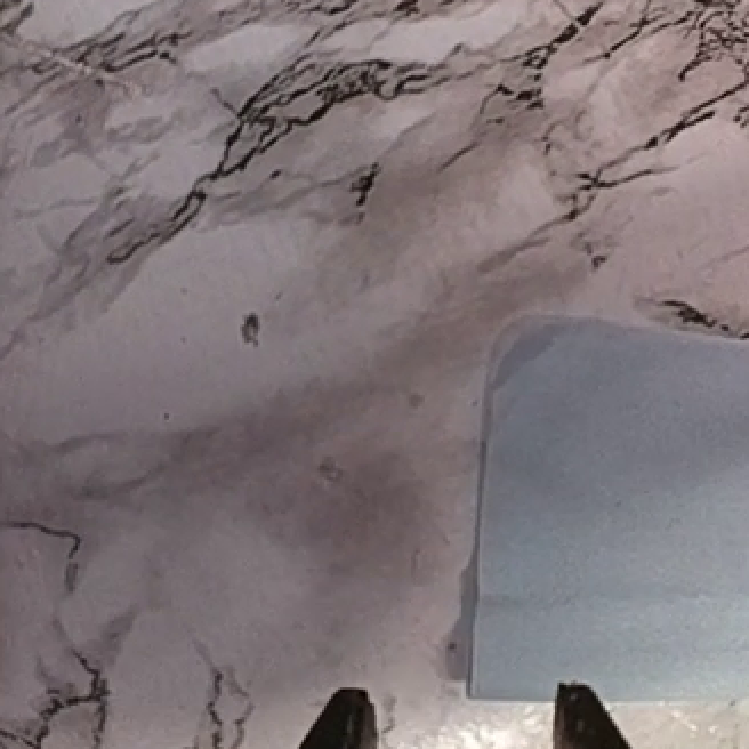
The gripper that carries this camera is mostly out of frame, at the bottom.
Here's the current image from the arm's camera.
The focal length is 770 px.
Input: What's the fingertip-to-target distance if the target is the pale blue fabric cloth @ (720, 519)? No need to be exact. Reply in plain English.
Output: The distance from the fingertips to the pale blue fabric cloth @ (720, 519) is 0.07 m.
